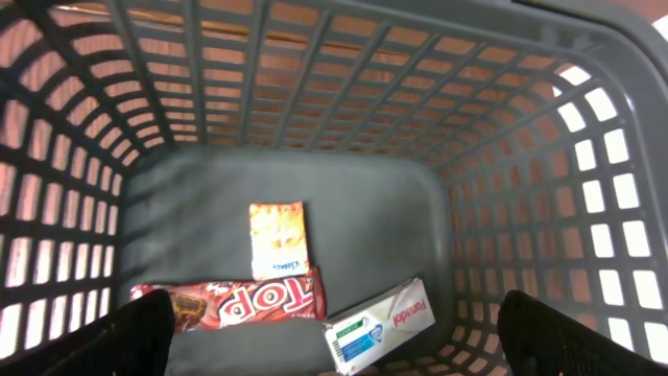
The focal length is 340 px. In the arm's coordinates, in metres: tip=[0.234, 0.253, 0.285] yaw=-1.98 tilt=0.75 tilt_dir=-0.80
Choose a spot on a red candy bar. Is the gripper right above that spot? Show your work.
Red candy bar: pixel (214, 304)
Where the gripper would land: (245, 277)
Offset right in the picture: about -0.028 m
Offset up in the picture: about -0.024 m
Picture right, in the arm's axes = (cos(yaw), sin(yaw)) = (cos(-1.98), sin(-1.98)) = (-0.398, -0.917)
Picture up, in the arm's axes = (-sin(yaw), cos(yaw)) = (0.917, -0.398)
Move = offset right * picture right + offset up * picture up = -0.028 * (-0.398, -0.917) + (-0.024) * (0.917, -0.398) = (-0.011, 0.035) m
New position = tip + move = (0.234, 0.253) + (-0.011, 0.035) = (0.223, 0.288) m
Length of the move = sqrt((-0.011)^2 + 0.035^2) = 0.037 m
Lined up (within 0.02 m)? 0.037 >= 0.02, so no
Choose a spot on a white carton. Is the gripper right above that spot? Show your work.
White carton: pixel (377, 325)
Where the gripper would land: (245, 277)
Offset right in the picture: about 0.130 m
Offset up in the picture: about -0.045 m
Picture right, in the arm's axes = (cos(yaw), sin(yaw)) = (cos(-1.98), sin(-1.98)) = (-0.398, -0.917)
Picture up, in the arm's axes = (-sin(yaw), cos(yaw)) = (0.917, -0.398)
Move = offset right * picture right + offset up * picture up = 0.130 * (-0.398, -0.917) + (-0.045) * (0.917, -0.398) = (-0.093, -0.101) m
New position = tip + move = (0.234, 0.253) + (-0.093, -0.101) = (0.141, 0.152) m
Length of the move = sqrt((-0.093)^2 + (-0.101)^2) = 0.137 m
Lined up (within 0.02 m)? 0.137 >= 0.02, so no
